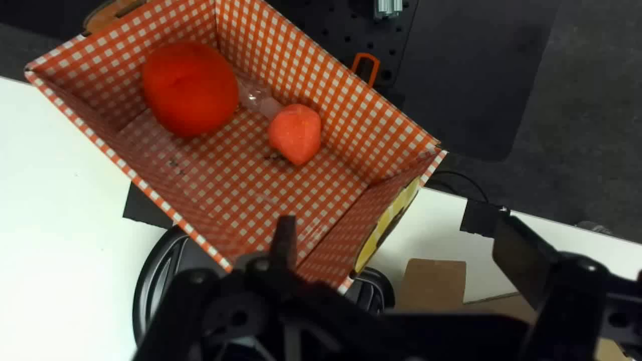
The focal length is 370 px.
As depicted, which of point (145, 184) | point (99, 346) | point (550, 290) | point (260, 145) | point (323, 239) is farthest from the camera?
point (99, 346)

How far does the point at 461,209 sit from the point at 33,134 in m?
0.440

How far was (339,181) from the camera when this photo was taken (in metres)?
0.364

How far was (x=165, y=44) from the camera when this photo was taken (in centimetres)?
31.5

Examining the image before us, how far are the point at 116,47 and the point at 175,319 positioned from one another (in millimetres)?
267

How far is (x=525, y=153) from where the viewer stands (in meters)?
1.192

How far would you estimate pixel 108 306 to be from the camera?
384 mm

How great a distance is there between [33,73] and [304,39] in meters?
0.191

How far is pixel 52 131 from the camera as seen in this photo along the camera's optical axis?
363 mm

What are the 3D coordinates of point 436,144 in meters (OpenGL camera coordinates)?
(0.092, 0.030, -0.297)

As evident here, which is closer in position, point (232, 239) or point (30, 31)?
point (232, 239)

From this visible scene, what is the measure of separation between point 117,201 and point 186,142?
0.326 ft

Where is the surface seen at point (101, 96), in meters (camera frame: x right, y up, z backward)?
(-0.185, 0.072, -0.308)

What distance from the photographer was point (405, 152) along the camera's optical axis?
0.317 m

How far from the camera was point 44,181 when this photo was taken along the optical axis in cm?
36.7

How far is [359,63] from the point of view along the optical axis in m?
0.403

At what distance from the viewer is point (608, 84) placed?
118.0 centimetres

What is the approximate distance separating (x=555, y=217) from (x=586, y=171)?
0.180 metres

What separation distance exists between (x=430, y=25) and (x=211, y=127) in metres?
0.267

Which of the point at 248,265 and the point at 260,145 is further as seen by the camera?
the point at 260,145

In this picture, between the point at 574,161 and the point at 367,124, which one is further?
the point at 574,161

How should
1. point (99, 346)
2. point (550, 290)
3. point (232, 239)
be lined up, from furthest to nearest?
point (99, 346)
point (232, 239)
point (550, 290)

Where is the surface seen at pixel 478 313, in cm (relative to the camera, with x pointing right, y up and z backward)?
(4.1, -3.5, -9.7)
